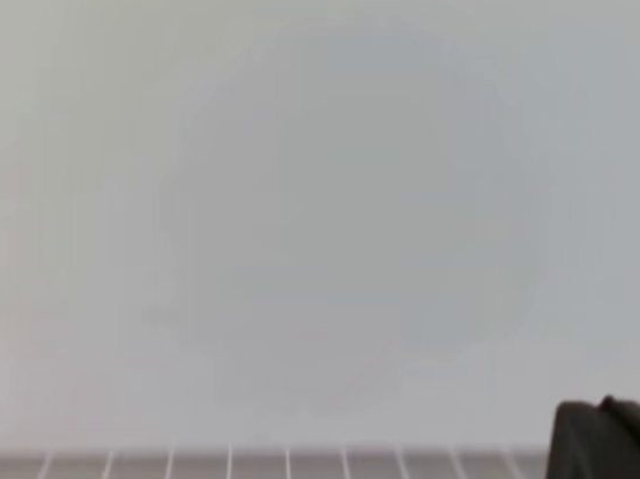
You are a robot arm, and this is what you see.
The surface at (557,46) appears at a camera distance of 56.2 cm.
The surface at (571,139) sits 58.1 cm from the camera.
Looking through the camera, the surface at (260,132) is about 54.9 cm away.
